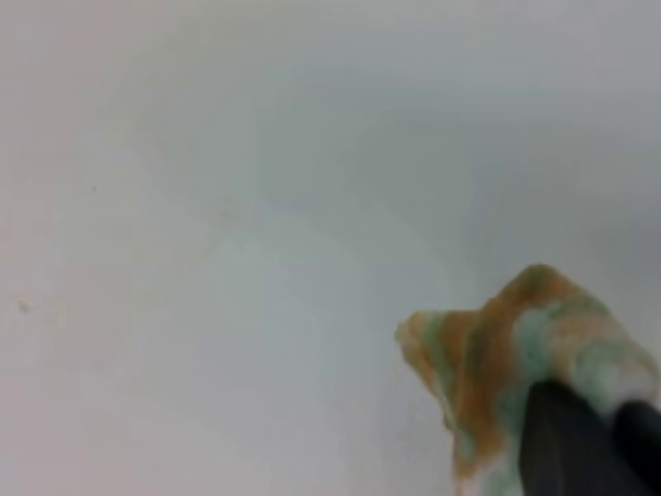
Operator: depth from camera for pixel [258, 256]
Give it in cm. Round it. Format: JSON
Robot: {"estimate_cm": 25}
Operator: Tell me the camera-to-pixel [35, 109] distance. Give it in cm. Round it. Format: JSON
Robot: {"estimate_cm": 28}
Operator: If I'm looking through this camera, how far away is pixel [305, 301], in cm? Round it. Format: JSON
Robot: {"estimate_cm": 24}
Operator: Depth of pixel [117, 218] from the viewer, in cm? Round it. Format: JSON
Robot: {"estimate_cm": 26}
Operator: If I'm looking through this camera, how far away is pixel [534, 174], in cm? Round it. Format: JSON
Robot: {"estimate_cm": 24}
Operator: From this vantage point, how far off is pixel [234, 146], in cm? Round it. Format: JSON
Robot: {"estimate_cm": 26}
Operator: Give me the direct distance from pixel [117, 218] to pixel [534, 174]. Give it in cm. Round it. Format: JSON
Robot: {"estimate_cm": 17}
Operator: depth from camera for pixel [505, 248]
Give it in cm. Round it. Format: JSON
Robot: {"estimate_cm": 23}
